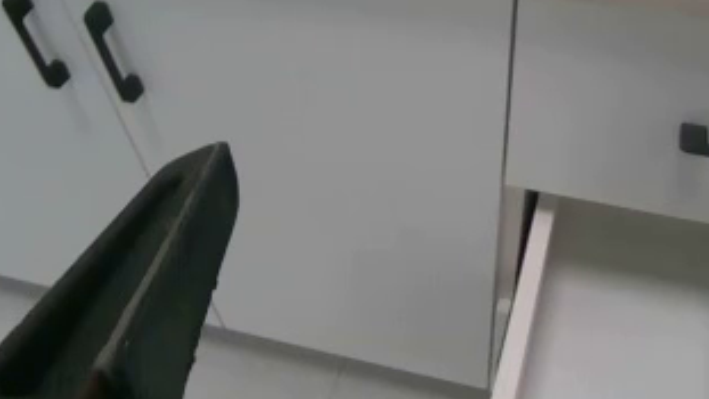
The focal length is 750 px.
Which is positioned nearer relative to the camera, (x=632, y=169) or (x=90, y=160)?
(x=632, y=169)

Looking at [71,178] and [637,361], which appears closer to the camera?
[637,361]

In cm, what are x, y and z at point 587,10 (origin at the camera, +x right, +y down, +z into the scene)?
(16.0, -13.2, 50.9)

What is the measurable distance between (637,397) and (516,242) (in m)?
0.197

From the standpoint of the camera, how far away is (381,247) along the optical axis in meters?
0.836

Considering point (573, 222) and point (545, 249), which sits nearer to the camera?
point (545, 249)

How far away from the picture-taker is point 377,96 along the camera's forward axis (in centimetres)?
65.0

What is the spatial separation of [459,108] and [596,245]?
1.035 ft

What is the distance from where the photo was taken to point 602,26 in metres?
0.515

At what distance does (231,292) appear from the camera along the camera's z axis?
1036 millimetres

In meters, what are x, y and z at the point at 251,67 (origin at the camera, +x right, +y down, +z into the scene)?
(-0.086, -0.114, 0.671)

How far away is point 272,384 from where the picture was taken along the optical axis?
1.189 m

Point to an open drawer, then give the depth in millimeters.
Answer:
(691, 349), 757 millimeters

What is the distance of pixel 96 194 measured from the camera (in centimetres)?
93.3

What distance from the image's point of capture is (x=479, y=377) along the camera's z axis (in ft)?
3.323

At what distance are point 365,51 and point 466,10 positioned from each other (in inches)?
3.93

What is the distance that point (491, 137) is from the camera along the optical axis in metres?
0.644

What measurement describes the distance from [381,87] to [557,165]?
16.5 cm
